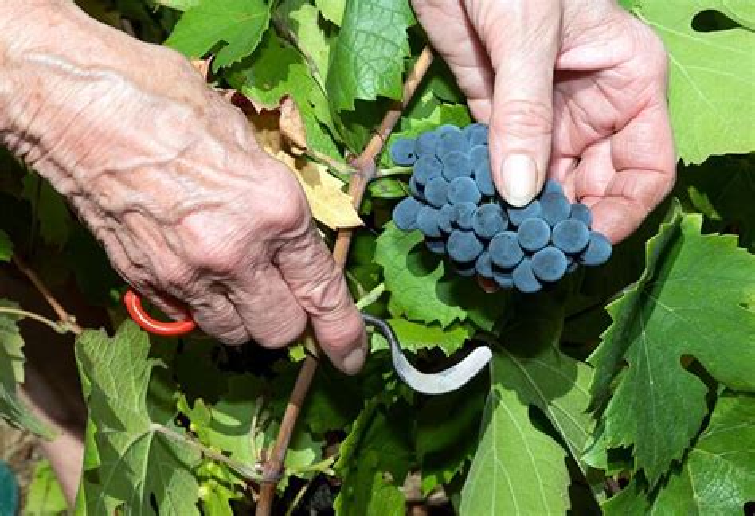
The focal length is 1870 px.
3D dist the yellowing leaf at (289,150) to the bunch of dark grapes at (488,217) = 12 cm
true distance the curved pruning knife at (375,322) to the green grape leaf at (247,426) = 13 cm
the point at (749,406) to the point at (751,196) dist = 12 cm
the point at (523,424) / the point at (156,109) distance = 24 cm
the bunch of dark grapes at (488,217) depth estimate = 71 cm
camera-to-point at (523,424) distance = 84 cm
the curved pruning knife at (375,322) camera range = 78 cm
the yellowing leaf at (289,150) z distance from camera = 79 cm
